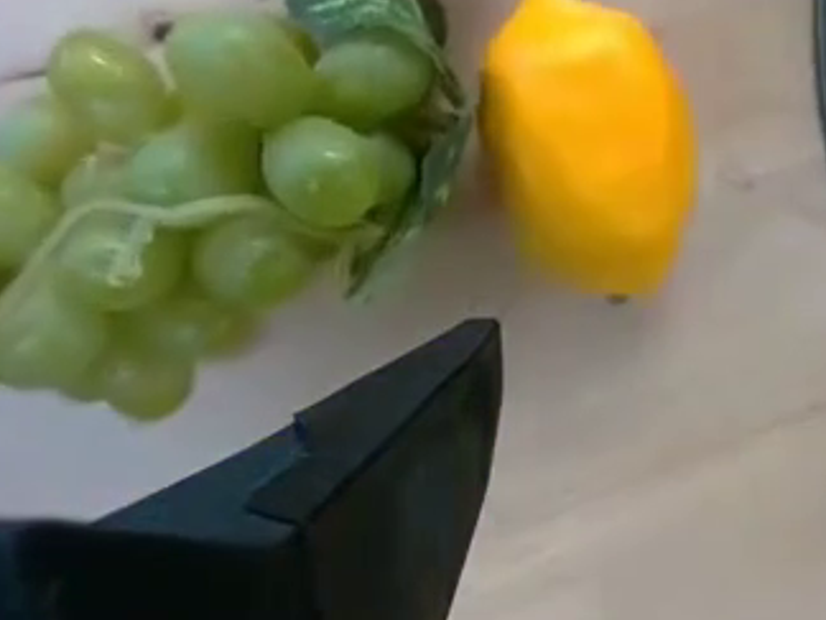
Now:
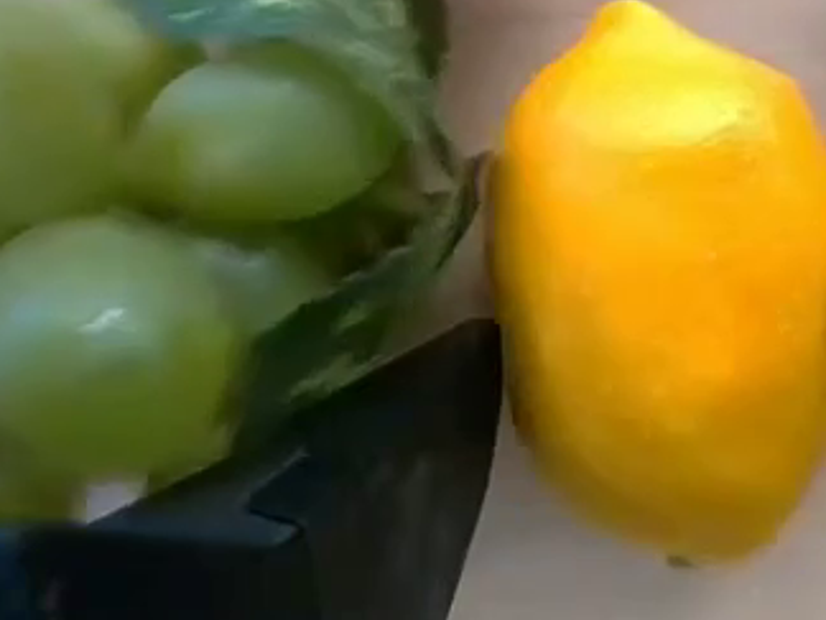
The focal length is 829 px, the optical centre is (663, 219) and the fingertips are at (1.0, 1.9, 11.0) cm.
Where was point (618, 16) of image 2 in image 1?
out of view
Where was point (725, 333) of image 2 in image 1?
[619, 146]
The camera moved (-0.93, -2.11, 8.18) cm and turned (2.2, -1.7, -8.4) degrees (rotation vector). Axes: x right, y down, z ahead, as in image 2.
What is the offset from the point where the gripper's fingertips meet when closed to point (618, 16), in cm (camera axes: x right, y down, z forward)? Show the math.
Same point in image 1: out of view, so can't triangulate
Estimated depth ~ 10.0 cm
Right of the camera = (x - centre x) * depth / focal length = (618 - 663) * 10.0 / 829 = -0.5 cm
Down from the camera = (y - centre y) * depth / focal length = (16 - 219) * 10.0 / 829 = -2.4 cm
Offset = (right, down, depth) - fingertips = (-0.5, -2.4, 10.0) - (1.0, 1.9, 11.0) = (-1.5, -4.3, -1.0) cm
Is that point where the fingertips would close? no
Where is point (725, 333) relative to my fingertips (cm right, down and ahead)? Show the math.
Same point in image 1: (619, 146)
Lens distortion: small
Without the rotation = (619, 146) rotated by (-2.2, 1.7, 8.4) degrees = (652, 174)
Parallax in y = 174 - 333 = -159 px
Pixels from centre = 174 - 219 = -45 px
Depth = (focal length * move down - pixels from centre * move ahead) / parallax = (829 * (-2.11) - (-45) * 8.18) / (-159) = (-1749.19 - (-368.1)) / (-159) = -1381.09 / (-159) = 8.7 cm
Right of the camera = (x - centre x) * depth / focal length = (725 - 663) * 8.7 / 829 = 0.7 cm
Down from the camera = (y - centre y) * depth / focal length = (333 - 219) * 8.7 / 829 = 1.2 cm
Offset = (right, down, depth) - fingertips = (0.7, 1.2, 8.7) - (1.0, 1.9, 11.0) = (-0.3, -0.7, -2.3) cm
Is that point where the fingertips would close? maybe
